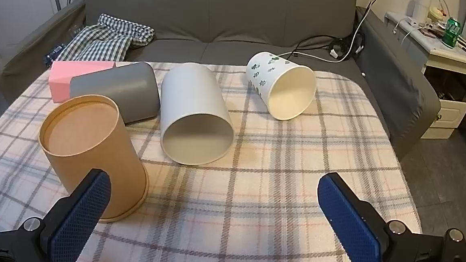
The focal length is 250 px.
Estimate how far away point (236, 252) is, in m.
0.176
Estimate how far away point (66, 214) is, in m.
0.067
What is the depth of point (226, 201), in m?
0.217
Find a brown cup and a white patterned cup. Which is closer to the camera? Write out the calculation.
Brown cup: pixel (84, 136), depth ≈ 17.5 cm
White patterned cup: pixel (286, 86), depth ≈ 30.5 cm
Compare the depths: 17.5 < 30.5
Answer: brown cup
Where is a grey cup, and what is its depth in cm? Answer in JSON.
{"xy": [131, 85], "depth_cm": 26.9}
